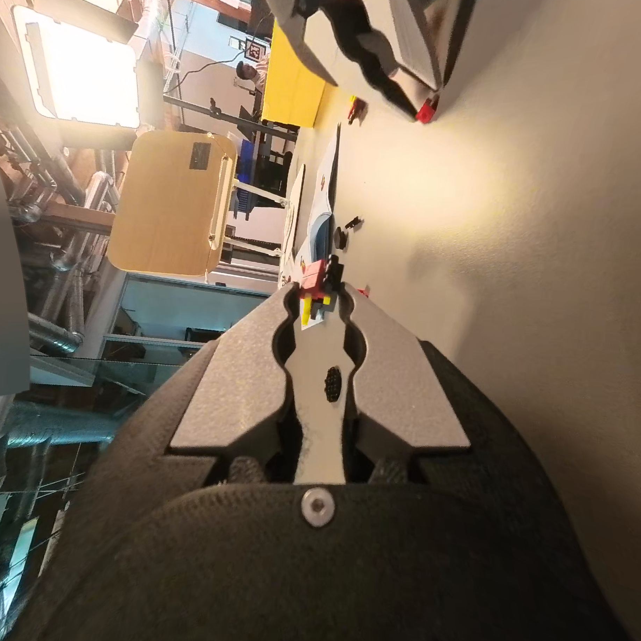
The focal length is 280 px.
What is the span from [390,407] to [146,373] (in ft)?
15.984

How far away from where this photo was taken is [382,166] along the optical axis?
0.742 ft

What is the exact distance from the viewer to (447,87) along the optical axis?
0.157 m

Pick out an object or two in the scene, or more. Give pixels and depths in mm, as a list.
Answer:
- booklet (324,204): 374 mm

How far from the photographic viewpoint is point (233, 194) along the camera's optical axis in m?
2.605

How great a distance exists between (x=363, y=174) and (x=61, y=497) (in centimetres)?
586.5

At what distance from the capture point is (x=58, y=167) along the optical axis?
8.494ft

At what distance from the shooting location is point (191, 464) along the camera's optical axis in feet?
0.201

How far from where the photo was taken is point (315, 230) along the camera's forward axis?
1.100ft

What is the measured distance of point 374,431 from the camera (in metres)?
0.069

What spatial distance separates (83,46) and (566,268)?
3.842 feet

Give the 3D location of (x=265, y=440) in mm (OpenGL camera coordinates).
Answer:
(-13, -29, -68)

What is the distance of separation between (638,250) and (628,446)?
0.049 m

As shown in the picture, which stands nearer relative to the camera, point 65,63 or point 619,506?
point 619,506

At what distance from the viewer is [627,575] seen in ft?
0.217

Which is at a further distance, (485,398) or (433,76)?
(433,76)

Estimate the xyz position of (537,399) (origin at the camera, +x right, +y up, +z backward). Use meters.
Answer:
(0.069, -0.025, -0.090)
